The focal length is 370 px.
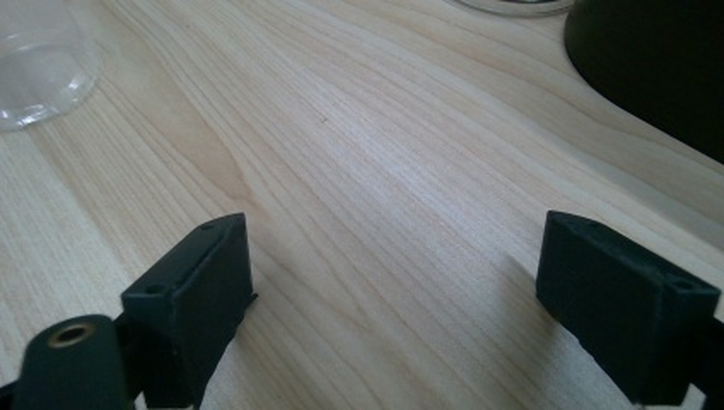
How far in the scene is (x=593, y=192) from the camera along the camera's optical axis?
4.54 inches

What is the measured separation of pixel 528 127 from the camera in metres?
0.128

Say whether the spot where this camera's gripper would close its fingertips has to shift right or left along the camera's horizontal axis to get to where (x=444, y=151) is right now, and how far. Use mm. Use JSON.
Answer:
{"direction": "right", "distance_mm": 19}

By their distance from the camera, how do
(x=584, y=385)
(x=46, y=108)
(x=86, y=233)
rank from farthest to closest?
(x=46, y=108) > (x=86, y=233) > (x=584, y=385)

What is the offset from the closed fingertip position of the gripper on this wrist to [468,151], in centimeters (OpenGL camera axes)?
(2.7, 2.7, -1.1)

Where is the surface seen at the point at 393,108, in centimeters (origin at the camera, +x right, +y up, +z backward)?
(1.2, 3.5, -13.3)

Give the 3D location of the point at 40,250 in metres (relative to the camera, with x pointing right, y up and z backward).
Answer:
(-0.093, -0.013, -0.107)

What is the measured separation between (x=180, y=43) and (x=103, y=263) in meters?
0.095

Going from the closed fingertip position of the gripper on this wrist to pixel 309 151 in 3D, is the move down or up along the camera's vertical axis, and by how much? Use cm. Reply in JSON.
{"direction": "up", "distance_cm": 2.7}

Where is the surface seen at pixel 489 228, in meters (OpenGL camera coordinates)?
(0.038, -0.006, -0.110)

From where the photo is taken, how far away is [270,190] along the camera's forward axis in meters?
0.116

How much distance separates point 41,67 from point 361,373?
16.4cm

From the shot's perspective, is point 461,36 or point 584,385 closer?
point 584,385

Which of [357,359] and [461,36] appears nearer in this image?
[357,359]

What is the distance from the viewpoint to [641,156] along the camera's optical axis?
0.122m

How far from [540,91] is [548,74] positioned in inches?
0.41

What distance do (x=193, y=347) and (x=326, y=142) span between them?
7.9 centimetres

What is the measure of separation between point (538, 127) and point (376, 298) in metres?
0.083

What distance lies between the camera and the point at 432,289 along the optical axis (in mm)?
101

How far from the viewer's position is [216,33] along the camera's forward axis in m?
0.154

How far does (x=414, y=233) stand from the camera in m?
0.109

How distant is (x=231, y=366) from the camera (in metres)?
0.092

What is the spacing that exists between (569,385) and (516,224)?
0.044 metres

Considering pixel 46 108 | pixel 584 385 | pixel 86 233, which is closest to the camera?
pixel 584 385

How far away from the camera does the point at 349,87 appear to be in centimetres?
13.8

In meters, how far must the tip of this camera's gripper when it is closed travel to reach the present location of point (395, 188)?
0.014

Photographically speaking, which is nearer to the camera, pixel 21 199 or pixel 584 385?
pixel 584 385
